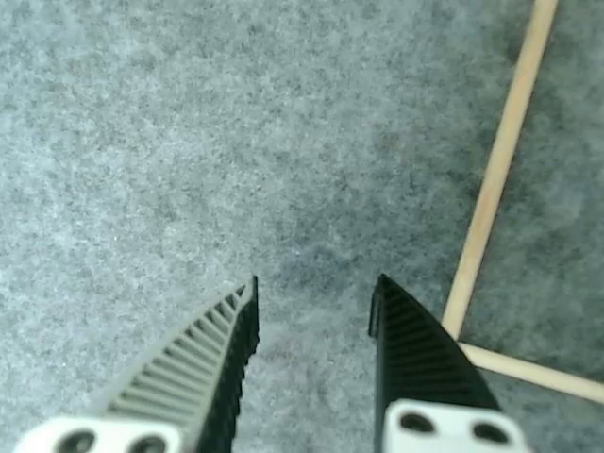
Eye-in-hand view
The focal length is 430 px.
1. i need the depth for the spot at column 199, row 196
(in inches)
Roughly 4.8 inches
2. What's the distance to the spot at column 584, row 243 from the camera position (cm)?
Roughly 11.5 centimeters
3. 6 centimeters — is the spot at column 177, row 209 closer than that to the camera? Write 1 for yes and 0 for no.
0
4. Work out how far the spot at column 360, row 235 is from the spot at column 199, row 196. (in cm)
Roughly 4.7 centimeters
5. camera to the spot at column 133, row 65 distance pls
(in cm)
Roughly 11.8 centimeters
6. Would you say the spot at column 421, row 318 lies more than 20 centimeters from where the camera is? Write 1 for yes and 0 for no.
0
